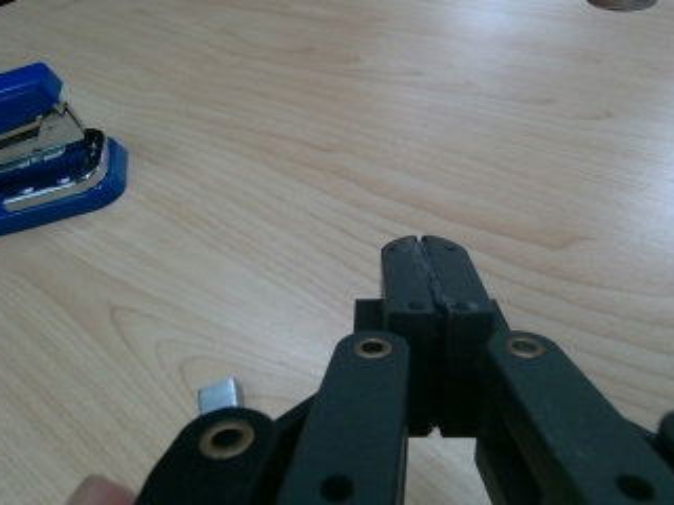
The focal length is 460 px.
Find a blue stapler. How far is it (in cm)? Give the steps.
Location: (32, 167)
Opposite edges: (1, 74), (38, 223)
Apparent span = √((38 − 1)² + (223 − 74)²) = 154 px
Actual span ≈ 6.9 cm
Depth = focal length × actual span / apparent span = 460 × 6.9 / 154 = 20.6 cm
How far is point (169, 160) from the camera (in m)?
0.26
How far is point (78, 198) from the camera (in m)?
0.23
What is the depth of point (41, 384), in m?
0.17
